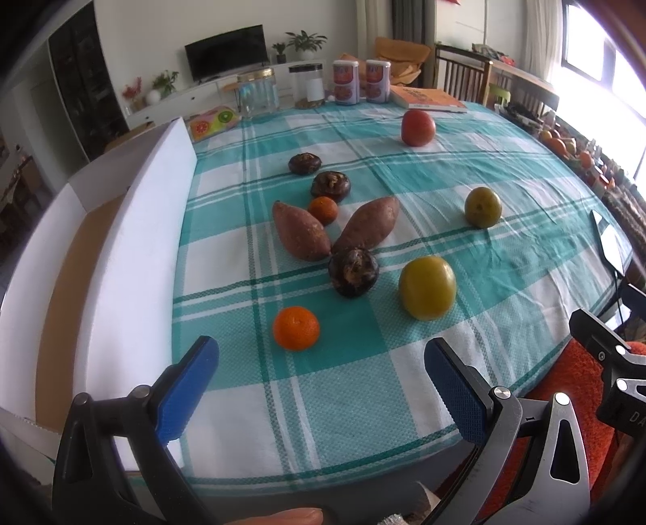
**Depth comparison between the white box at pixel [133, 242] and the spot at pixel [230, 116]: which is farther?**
The spot at pixel [230, 116].

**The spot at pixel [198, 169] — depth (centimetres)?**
38.4 cm.

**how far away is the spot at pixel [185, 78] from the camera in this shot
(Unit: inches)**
74.0 in.

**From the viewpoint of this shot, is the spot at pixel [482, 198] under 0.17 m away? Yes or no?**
No.

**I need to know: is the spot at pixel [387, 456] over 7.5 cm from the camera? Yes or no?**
Yes.

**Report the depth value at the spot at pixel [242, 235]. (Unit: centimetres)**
27.0 cm.

